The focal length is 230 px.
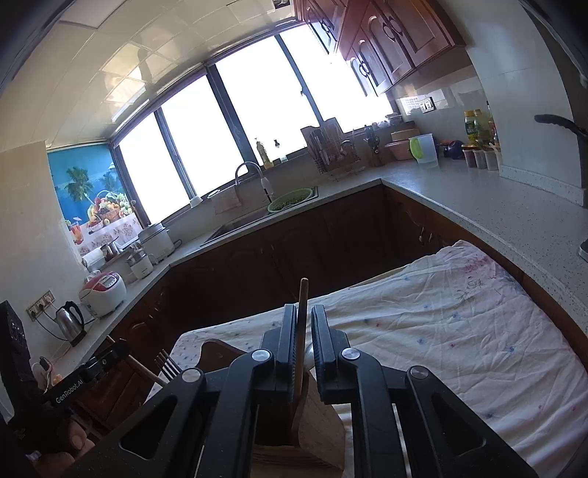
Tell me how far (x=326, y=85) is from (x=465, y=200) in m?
1.598

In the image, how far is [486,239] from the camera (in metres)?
0.337

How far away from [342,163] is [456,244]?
1.125 m

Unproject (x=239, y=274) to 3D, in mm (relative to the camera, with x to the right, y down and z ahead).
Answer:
(-362, 131, 1355)

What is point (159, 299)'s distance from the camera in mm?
1191

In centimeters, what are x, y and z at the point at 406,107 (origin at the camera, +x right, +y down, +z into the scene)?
(84.5, -113.6, 136.5)

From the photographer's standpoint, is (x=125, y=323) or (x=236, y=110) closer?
(x=125, y=323)

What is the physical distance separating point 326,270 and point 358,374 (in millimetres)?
1251

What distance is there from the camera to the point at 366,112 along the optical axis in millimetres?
1503

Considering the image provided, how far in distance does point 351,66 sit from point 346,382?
1.863 metres

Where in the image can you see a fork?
[167,366]

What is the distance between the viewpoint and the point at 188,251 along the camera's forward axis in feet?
4.662

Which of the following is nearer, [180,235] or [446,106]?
[446,106]

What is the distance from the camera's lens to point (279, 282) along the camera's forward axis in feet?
4.464

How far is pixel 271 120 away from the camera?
1627 millimetres

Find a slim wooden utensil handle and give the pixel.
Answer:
[302,324]

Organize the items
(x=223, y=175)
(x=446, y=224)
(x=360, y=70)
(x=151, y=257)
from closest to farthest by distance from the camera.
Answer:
(x=446, y=224) < (x=360, y=70) < (x=151, y=257) < (x=223, y=175)

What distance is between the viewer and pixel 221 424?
0.141 feet

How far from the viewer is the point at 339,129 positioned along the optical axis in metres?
1.358
